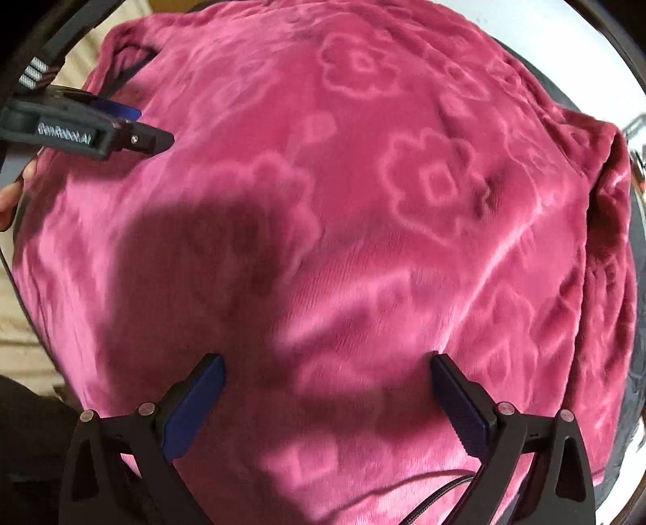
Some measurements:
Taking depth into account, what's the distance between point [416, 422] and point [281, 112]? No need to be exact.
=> Approx. 21 cm
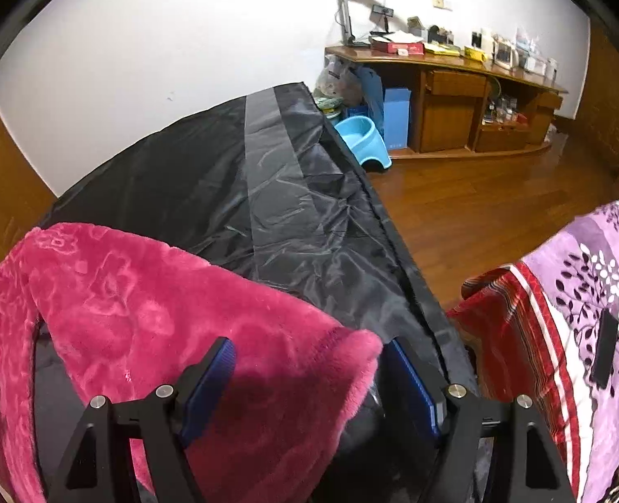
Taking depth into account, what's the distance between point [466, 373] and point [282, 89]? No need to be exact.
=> Approx. 43 cm
